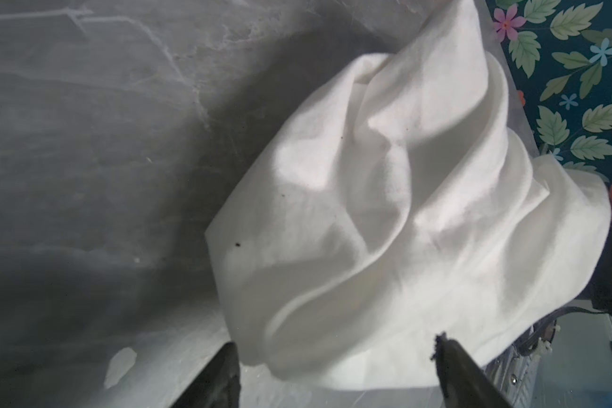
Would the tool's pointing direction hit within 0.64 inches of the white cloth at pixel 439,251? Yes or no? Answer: no
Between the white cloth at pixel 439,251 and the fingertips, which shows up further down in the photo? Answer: The fingertips are further down in the photo.
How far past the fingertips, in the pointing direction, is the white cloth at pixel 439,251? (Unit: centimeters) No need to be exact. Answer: Close to 4 centimeters.
